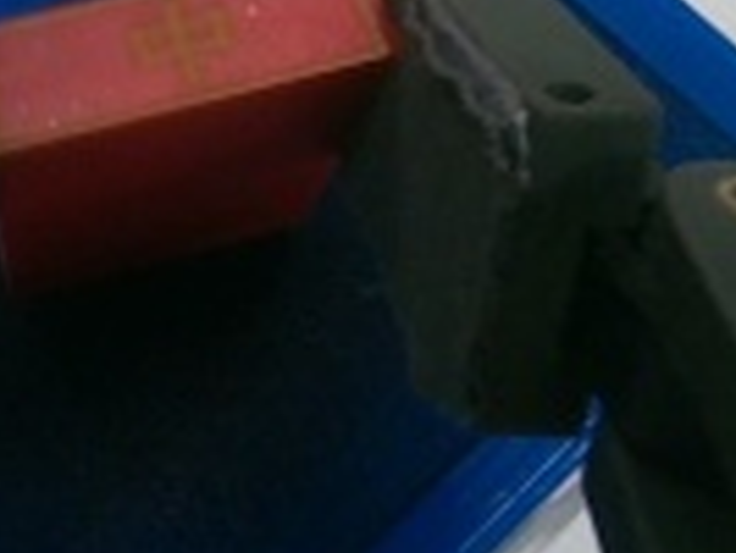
Input: How far is the spot at pixel (174, 124) from me, looking through this camera?
Output: Around 0.082 meters.
Input: Please tell me the depth of the red block at (179, 107) as seen from the camera.
Output: Looks like 0.080 meters.
Input: depth of the spot at pixel (522, 168)
Output: 0.077 meters or so.
Input: The spot at pixel (439, 152) is less than 0.048 meters from camera, true?
Output: No.
Input: Of the spot at pixel (417, 505) and the spot at pixel (611, 113), which sits deeper in the scene?
Output: That's the spot at pixel (417, 505).
